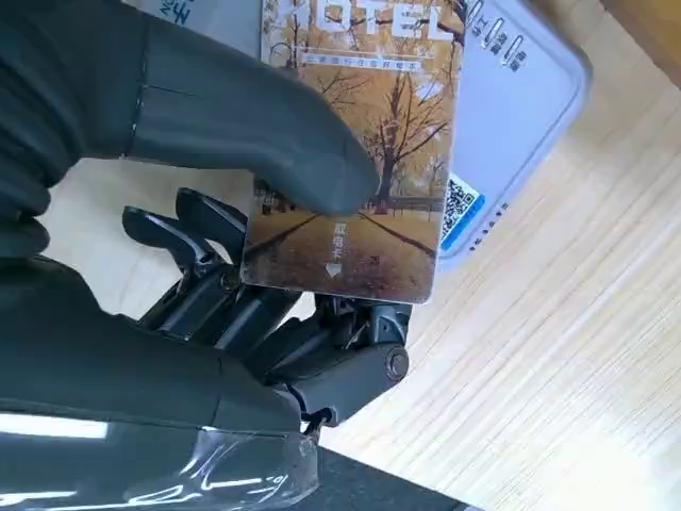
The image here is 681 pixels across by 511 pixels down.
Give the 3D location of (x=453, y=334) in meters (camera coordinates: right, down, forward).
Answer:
(0.052, 0.036, 0.208)

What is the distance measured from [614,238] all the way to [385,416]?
0.440ft

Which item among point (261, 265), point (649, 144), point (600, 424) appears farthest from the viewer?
point (600, 424)

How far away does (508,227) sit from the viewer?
189 millimetres

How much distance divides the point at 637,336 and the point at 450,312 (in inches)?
4.05

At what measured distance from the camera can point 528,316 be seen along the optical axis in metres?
0.208

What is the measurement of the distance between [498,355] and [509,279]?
40mm

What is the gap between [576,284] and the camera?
203 mm

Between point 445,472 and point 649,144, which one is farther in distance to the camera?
point 445,472

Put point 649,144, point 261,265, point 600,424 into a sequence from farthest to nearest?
point 600,424
point 649,144
point 261,265

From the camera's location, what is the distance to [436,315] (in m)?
0.203

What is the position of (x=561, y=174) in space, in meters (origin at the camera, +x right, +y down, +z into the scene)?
(0.090, -0.033, 0.182)

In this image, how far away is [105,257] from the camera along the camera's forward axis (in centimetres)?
18.7

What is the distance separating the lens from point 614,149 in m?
0.181

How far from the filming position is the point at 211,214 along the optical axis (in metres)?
0.145

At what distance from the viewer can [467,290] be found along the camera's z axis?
20.0 centimetres

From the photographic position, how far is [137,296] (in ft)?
0.639

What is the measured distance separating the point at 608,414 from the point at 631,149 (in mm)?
148

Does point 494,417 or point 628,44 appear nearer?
point 628,44

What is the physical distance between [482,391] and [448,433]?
0.030m

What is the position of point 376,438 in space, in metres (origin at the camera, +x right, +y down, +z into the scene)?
(0.018, 0.091, 0.228)

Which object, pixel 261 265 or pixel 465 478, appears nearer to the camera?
pixel 261 265

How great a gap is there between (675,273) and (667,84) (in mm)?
89
